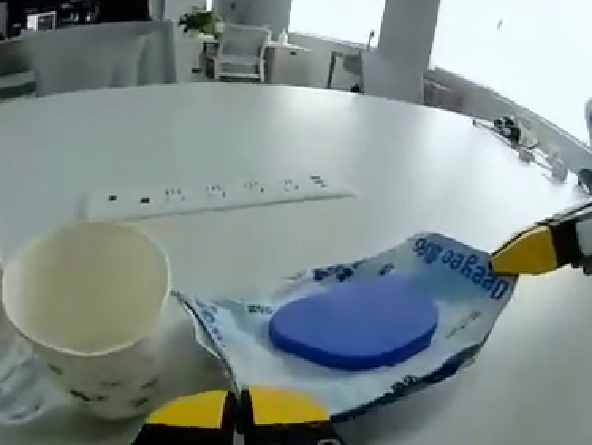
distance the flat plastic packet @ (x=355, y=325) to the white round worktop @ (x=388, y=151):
0.442 m
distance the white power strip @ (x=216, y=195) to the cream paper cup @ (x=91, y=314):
0.206 m
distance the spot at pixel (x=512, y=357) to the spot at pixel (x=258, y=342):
0.212 m
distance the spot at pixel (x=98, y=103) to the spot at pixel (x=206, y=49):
2.828 m
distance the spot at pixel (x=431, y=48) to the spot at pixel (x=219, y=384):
2.838 m
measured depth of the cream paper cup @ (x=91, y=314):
0.133 m
